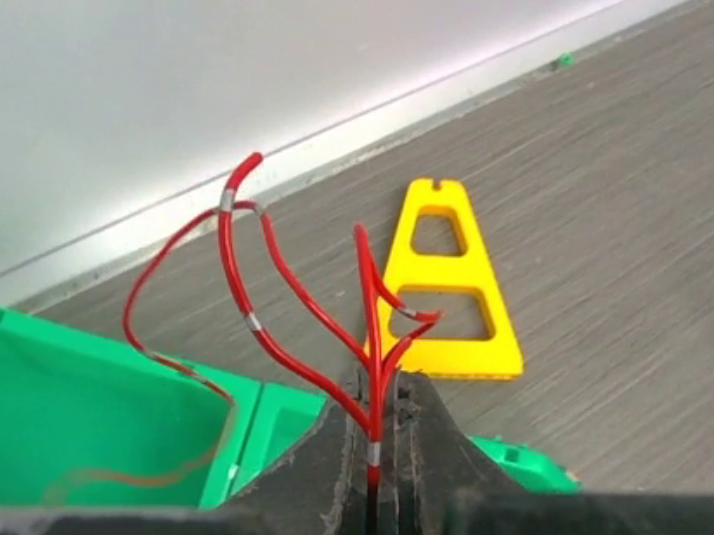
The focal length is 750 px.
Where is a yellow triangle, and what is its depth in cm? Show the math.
Position in the image: (420, 272)
Opposite edges: (395, 293), (493, 273)
Apparent size = sqrt((493 - 395)**2 + (293 - 273)**2) = 100 px
Physical size ~ 6.1 cm
Depth = focal length * physical size / apparent size = 750 * 6.1 / 100 = 45.8 cm
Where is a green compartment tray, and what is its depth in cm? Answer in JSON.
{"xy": [21, 400], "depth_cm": 39.7}
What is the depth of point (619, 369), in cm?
47.4
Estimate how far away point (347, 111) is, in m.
0.49
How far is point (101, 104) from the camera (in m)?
0.35
